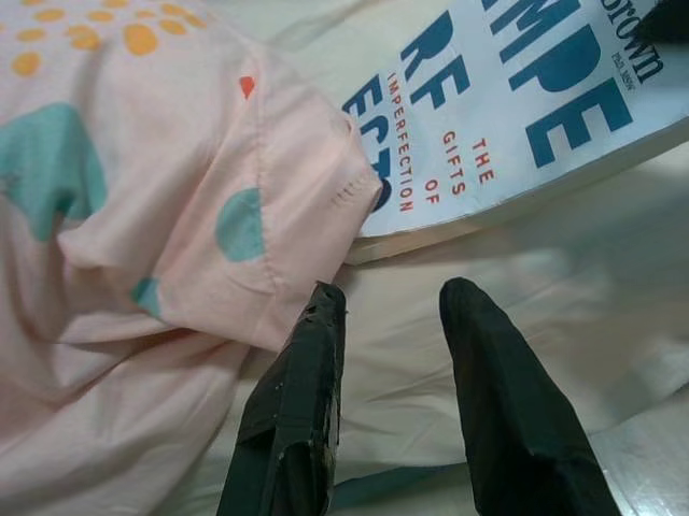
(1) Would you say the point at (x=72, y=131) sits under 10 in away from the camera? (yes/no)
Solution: Yes
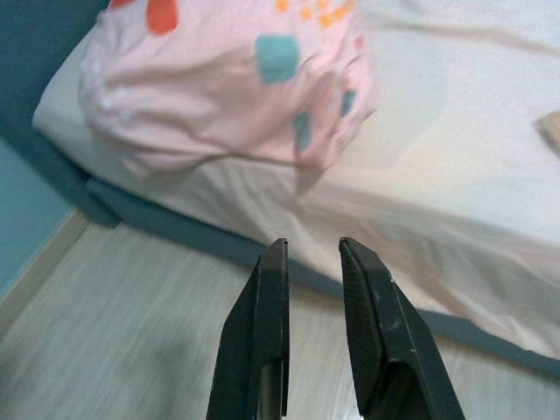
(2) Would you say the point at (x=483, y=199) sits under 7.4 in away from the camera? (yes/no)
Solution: No
